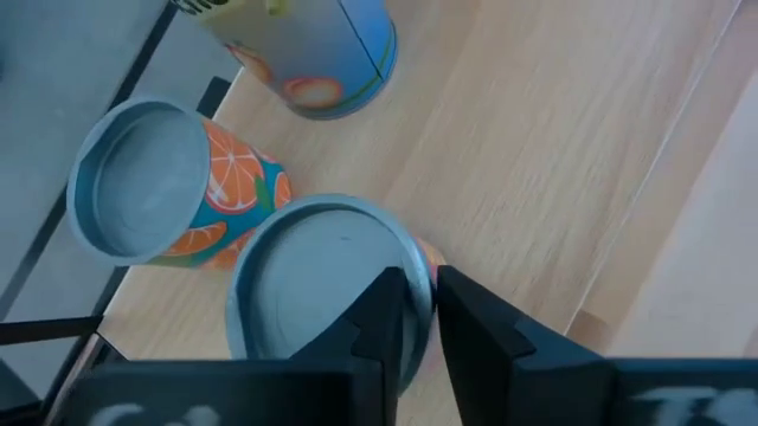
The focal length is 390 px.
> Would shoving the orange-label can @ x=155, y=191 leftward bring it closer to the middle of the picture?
No.
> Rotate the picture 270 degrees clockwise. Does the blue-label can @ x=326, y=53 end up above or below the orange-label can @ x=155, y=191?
Above.
